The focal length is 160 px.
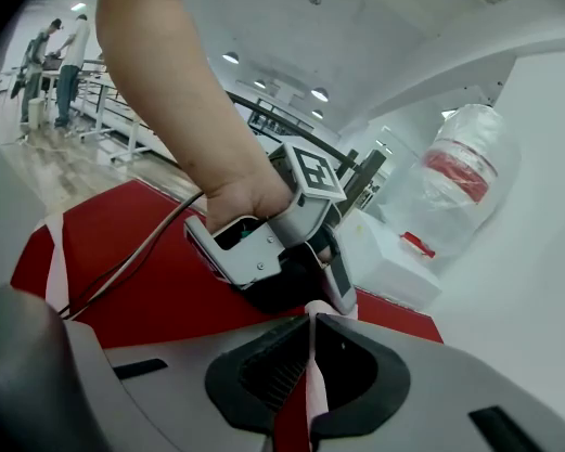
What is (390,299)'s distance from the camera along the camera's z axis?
33.6cm

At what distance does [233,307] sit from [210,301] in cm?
2.6

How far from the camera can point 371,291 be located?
0.330 metres

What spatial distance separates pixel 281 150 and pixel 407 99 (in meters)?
2.622

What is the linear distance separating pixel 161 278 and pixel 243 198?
0.139 meters

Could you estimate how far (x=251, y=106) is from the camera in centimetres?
161.4

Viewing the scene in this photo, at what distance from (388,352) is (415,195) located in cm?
41.6

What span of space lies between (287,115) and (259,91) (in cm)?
113.1

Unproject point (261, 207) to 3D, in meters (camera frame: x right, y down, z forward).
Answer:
(-0.016, -0.014, 0.127)

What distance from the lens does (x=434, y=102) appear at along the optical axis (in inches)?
65.27

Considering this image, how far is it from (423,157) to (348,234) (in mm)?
313

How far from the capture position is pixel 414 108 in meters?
2.054

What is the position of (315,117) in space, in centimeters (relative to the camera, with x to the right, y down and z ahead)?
(85.1, -320.1, 429.1)

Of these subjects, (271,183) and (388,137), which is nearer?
(271,183)

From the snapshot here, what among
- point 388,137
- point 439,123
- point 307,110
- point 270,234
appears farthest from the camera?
point 307,110

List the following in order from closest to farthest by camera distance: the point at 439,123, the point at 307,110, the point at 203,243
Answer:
the point at 203,243
the point at 439,123
the point at 307,110

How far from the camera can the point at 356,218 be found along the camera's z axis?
1.585 feet

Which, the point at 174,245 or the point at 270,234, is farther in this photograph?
the point at 174,245

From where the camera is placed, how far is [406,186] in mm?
357

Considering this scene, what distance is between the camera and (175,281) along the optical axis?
0.553 feet

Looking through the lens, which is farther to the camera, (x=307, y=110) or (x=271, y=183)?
(x=307, y=110)

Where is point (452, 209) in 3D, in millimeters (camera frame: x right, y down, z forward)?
(379, -44, 251)

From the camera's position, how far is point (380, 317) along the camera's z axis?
9.93 inches
